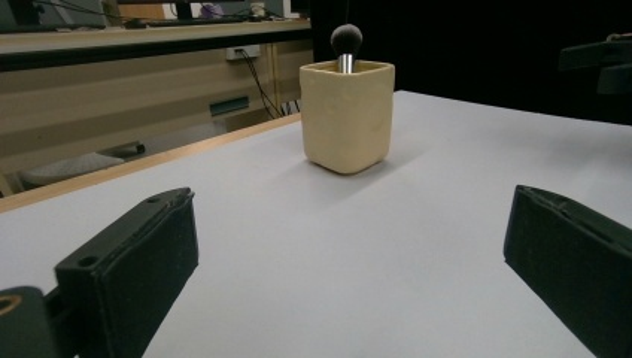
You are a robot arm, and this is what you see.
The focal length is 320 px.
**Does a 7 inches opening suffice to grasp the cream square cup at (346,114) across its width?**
Yes.

